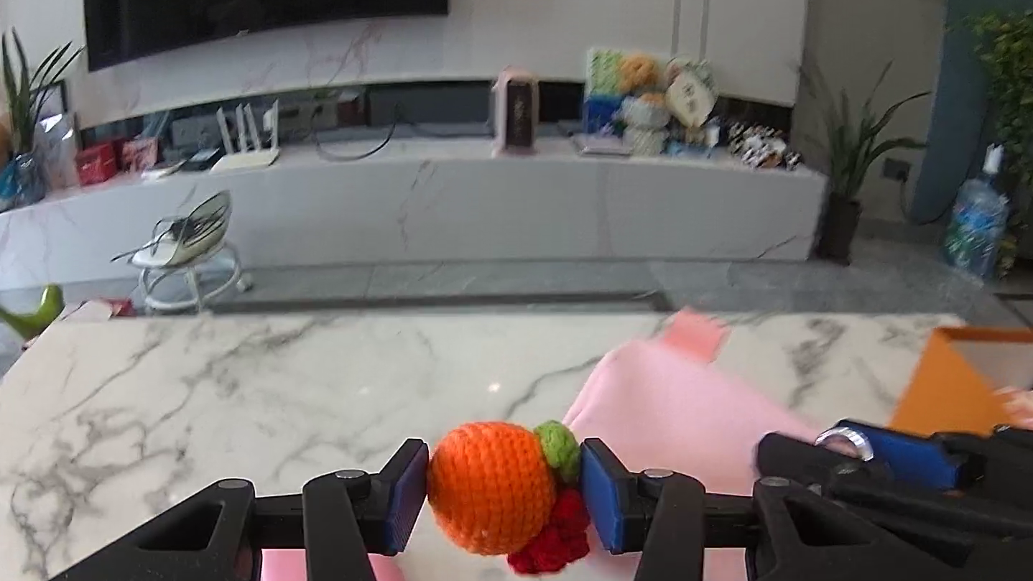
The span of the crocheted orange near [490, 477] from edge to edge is 33 mm.
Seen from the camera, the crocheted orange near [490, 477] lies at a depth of 129 mm.
